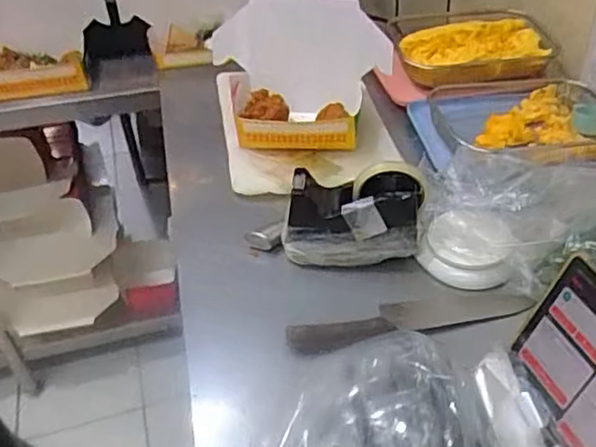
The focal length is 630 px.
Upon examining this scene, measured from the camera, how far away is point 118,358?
1896 millimetres

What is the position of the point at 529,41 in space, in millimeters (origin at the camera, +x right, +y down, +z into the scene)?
(432, -337, 1130)

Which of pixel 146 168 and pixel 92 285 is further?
pixel 146 168

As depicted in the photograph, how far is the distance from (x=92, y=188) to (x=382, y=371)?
1.35 metres

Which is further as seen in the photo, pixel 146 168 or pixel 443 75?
pixel 146 168

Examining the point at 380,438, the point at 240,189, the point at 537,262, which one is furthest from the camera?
the point at 240,189

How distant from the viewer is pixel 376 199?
0.73 metres

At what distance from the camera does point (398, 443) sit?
0.54m

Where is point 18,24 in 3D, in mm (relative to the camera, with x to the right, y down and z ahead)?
(-524, -377, 1282)

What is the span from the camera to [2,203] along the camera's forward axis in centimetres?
157.6

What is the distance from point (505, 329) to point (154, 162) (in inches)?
68.39

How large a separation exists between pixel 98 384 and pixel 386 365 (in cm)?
139.0

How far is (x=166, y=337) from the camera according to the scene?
1.88 meters

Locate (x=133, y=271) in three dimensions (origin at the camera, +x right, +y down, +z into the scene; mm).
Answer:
(-443, 133, 1784)

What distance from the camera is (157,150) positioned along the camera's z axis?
7.332 ft

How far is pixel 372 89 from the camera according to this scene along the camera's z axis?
107.6cm

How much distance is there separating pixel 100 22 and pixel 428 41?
65.0cm

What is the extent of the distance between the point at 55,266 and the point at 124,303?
0.21 m

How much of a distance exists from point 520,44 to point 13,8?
3.156ft

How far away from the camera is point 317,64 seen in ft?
3.78

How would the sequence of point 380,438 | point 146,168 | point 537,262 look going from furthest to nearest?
1. point 146,168
2. point 537,262
3. point 380,438

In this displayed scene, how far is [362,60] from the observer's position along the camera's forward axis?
1074mm

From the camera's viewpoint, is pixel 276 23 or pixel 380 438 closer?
pixel 380 438
